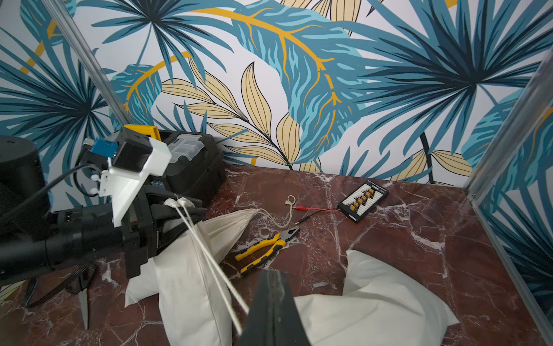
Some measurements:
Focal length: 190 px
Operator: Tell me the distance between the camera and the connector board. Don't use digits.
Robot: Twenty-two inches
